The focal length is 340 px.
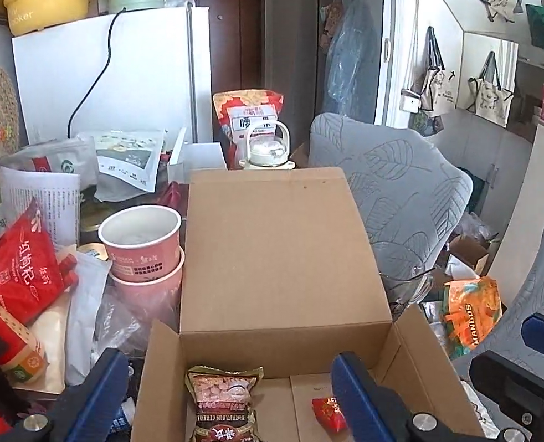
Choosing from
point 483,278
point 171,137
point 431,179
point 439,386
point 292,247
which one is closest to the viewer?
point 439,386

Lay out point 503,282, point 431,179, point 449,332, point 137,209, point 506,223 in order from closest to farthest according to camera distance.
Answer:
point 137,209, point 431,179, point 449,332, point 503,282, point 506,223

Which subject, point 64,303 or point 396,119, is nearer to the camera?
point 64,303

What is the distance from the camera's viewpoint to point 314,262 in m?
0.391

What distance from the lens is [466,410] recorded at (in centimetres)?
21.4

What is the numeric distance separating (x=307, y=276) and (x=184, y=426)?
0.693 ft

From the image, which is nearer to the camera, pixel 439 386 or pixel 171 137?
pixel 439 386

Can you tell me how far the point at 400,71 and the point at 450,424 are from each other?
1838 mm

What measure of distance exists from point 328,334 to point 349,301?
44 millimetres

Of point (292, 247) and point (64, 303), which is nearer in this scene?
point (64, 303)

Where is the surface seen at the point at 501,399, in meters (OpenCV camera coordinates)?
(0.095, 0.065, 0.099)

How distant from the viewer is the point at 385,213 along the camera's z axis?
2.110ft

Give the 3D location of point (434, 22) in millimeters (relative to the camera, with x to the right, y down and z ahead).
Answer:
(980, -1177, 1588)

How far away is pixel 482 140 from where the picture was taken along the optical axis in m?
1.846

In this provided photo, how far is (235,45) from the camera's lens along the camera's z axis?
3.354 m

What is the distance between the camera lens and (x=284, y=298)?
1.164 feet

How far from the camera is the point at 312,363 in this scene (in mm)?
361

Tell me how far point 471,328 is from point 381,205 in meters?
0.931

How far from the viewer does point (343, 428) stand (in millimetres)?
310

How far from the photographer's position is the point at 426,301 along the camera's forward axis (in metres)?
1.404

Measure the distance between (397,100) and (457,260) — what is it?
91.2 cm

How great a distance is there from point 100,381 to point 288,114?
342.1 centimetres

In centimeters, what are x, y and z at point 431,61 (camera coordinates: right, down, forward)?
(94.0, -93.9, 166.4)
